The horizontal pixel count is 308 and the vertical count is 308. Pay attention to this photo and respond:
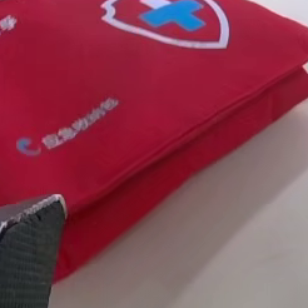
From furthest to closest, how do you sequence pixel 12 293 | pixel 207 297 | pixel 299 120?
1. pixel 299 120
2. pixel 207 297
3. pixel 12 293

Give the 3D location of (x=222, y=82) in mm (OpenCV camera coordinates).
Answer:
(29, -31, 209)

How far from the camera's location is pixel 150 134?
184 mm

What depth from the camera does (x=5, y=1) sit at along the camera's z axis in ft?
0.847

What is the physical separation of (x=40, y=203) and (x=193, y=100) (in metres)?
0.117

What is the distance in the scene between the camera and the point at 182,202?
0.209 m

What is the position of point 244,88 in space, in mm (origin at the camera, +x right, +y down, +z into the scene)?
(38, -28, 206)

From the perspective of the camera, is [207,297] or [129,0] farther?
[129,0]

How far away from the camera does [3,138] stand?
0.181m

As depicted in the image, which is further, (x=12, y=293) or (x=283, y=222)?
(x=283, y=222)

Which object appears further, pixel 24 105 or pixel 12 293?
pixel 24 105

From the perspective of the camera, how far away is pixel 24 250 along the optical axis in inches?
3.14

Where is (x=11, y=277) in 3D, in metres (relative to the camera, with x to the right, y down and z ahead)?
(-0.022, 0.019, 0.074)

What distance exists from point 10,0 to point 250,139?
0.142 metres

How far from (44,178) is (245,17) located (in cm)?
13.6

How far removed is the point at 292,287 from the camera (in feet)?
0.546

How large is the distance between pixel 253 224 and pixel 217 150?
3.5cm

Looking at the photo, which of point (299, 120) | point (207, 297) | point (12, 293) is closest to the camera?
point (12, 293)

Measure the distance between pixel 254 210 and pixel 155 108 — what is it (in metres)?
0.058

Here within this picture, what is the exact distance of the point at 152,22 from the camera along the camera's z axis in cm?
23.9

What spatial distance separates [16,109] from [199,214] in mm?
84

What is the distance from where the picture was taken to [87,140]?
182mm

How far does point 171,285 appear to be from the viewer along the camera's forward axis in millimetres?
175
